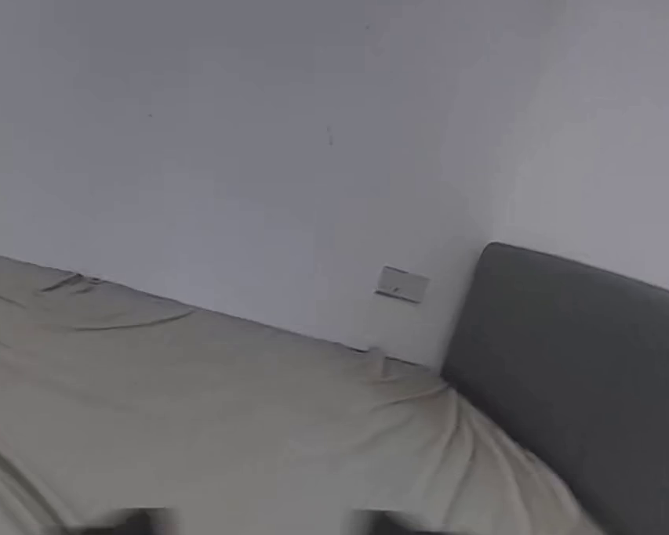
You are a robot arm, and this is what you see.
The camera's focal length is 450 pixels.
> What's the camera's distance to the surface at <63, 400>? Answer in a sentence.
Measured from the camera, the surface at <63, 400> is 0.61 metres away.
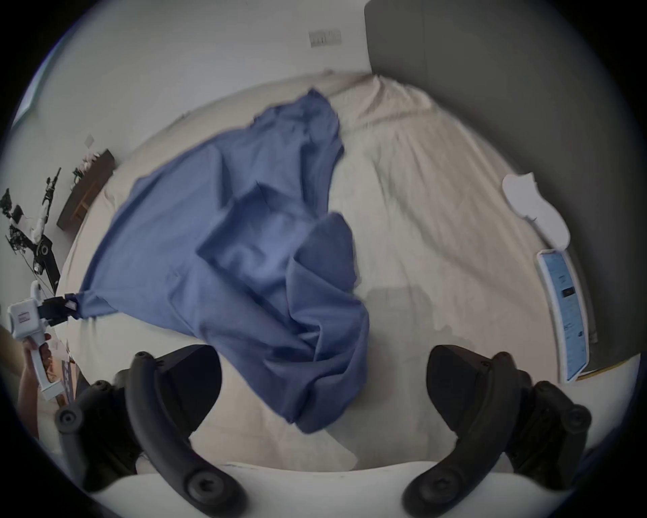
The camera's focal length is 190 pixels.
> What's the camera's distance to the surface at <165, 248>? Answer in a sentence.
Measured from the camera, the surface at <165, 248> is 0.21 metres away.
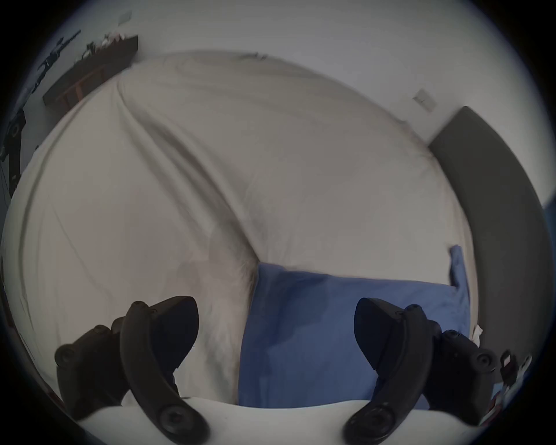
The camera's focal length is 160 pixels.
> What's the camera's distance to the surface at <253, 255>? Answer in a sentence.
Measured from the camera, the surface at <253, 255> is 0.16 metres away.
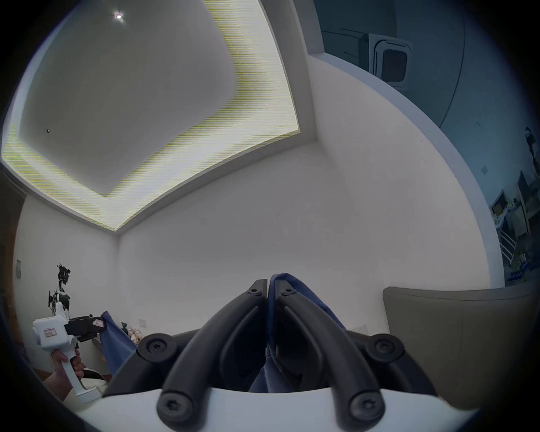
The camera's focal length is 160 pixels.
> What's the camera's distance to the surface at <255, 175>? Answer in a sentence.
Measured from the camera, the surface at <255, 175> is 1.48 metres away.
